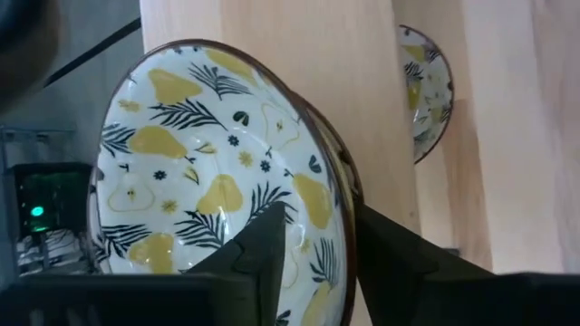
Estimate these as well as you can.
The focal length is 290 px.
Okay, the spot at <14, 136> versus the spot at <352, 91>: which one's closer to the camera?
spot at <352, 91>
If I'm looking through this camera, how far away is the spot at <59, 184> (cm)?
239.4
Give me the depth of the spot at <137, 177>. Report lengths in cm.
14.8
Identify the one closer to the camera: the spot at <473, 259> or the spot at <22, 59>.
spot at <473, 259>
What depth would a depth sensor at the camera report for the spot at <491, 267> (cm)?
24.2
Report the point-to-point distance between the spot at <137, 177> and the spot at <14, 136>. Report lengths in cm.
347.6
